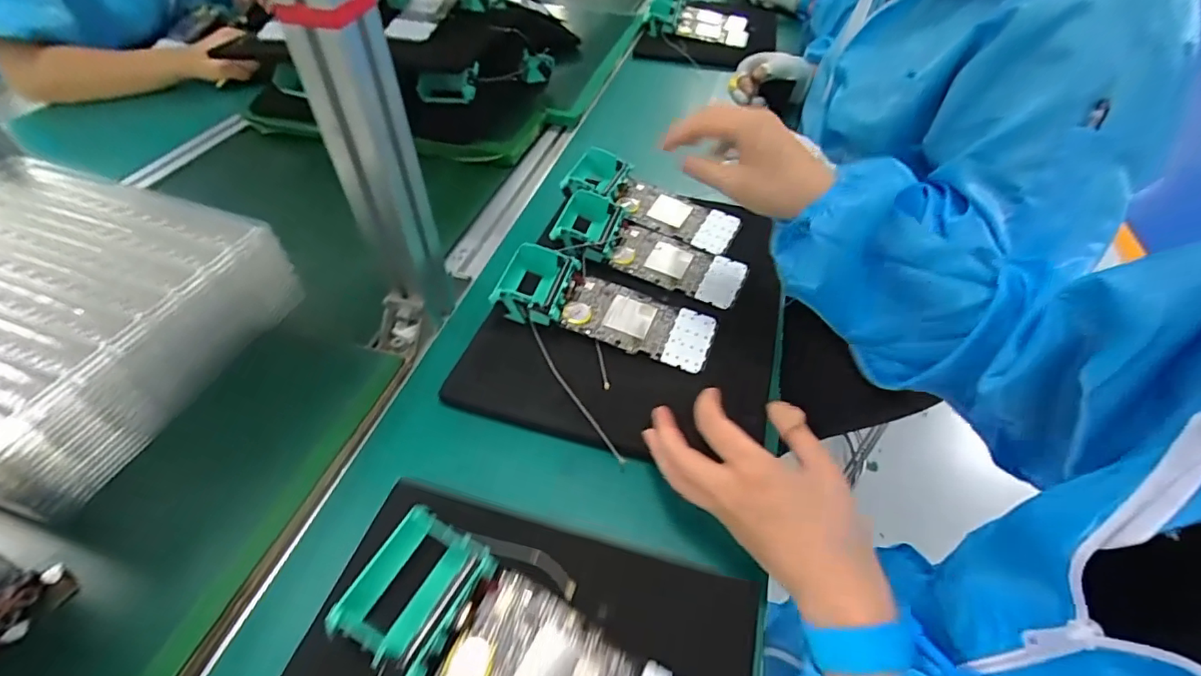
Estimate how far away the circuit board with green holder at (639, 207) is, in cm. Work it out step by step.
Edges: (572, 168), (735, 235)
Actual size ~ 19.2 cm
Apparent size = sqrt((735 - 572)**2 + (235 - 168)**2) = 176 px
Focal length ~ 530 px
Distance from the camera = focal length * actual size / apparent size = 530 * 19.2 / 176 = 57.8 cm
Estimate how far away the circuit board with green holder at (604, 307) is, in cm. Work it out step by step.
Edges: (500, 276), (711, 346)
Actual size ~ 19.3 cm
Apparent size = sqrt((711 - 500)**2 + (346 - 276)**2) = 222 px
Distance from the camera = focal length * actual size / apparent size = 530 * 19.3 / 222 = 46.1 cm
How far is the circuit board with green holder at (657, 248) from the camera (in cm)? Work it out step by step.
Edges: (559, 213), (739, 290)
Actual size ~ 19.1 cm
Apparent size = sqrt((739 - 559)**2 + (290 - 213)**2) = 196 px
Distance from the camera = focal length * actual size / apparent size = 530 * 19.1 / 196 = 51.6 cm
